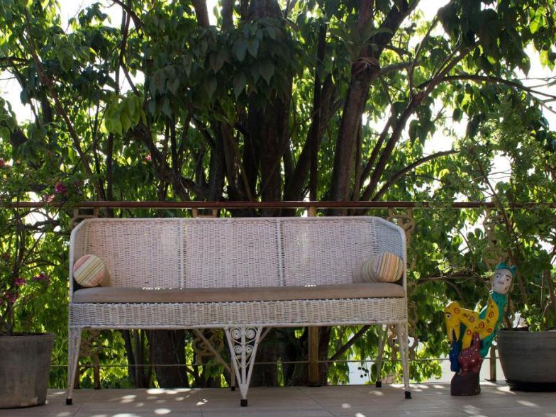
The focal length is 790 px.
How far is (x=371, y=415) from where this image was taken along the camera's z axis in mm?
3368

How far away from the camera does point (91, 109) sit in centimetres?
686

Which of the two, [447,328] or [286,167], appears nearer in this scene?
[447,328]

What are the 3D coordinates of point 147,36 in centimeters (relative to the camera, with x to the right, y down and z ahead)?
(-98, -128, 584)

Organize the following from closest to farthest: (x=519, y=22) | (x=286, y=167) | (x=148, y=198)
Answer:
(x=519, y=22), (x=286, y=167), (x=148, y=198)

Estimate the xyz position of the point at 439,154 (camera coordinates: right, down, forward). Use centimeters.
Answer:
(127, -42, 637)

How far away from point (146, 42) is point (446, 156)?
3363 mm

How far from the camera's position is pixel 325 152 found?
6.99 meters

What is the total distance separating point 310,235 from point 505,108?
4.09 feet

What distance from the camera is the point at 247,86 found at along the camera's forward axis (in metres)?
4.19

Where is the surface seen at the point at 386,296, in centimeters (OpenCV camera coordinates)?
(52, 43, 384)

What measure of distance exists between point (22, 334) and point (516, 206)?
8.60ft

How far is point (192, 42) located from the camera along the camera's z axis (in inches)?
167

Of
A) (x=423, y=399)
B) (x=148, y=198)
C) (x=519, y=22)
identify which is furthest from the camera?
(x=148, y=198)

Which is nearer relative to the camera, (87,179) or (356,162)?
(87,179)

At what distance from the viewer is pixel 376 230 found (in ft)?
14.9

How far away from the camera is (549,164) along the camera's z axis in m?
4.20

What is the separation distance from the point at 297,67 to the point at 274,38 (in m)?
0.22

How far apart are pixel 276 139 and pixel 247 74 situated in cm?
148

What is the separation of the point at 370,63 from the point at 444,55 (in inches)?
29.4

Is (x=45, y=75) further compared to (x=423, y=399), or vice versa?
(x=45, y=75)

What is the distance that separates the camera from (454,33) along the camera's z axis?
15.2 ft

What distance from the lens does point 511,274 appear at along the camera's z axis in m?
4.02
